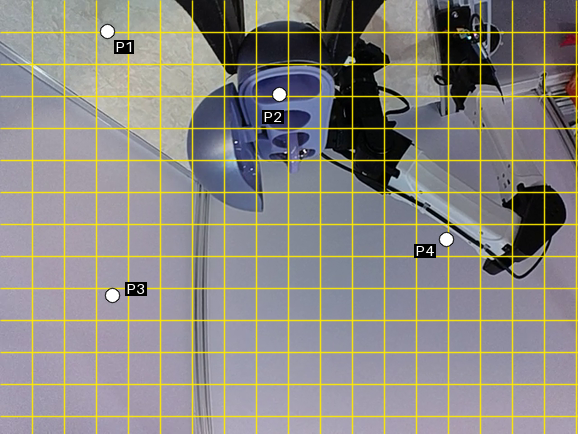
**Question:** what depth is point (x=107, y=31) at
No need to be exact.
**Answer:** Approx. 41 centimeters

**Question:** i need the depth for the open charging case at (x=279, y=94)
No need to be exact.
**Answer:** Approx. 8 centimeters

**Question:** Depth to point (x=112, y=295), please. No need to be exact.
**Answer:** Approx. 58 centimeters

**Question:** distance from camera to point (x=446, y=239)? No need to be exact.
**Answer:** Approx. 60 centimeters

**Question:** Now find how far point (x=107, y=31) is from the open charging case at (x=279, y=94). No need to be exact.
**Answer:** Approx. 55 centimeters

